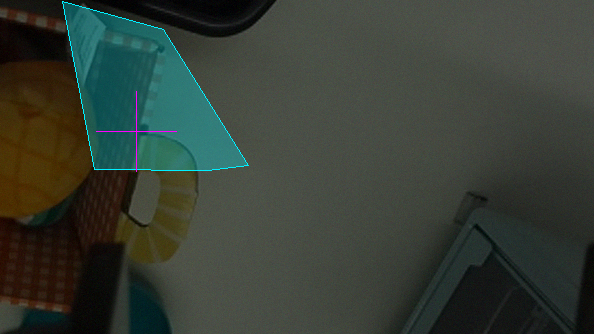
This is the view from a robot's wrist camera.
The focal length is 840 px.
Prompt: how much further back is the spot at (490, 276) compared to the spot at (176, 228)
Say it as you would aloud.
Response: thirteen centimetres

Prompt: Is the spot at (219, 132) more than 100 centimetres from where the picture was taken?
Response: no

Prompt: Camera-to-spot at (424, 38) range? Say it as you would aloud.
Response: fifty-nine centimetres

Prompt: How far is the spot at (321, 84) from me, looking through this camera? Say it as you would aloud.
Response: fifty-nine centimetres

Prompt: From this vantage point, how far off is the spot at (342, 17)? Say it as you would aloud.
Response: fifty-eight centimetres

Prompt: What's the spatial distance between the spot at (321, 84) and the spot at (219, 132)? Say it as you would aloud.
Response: eight centimetres

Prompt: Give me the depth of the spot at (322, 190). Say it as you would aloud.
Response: sixty-three centimetres

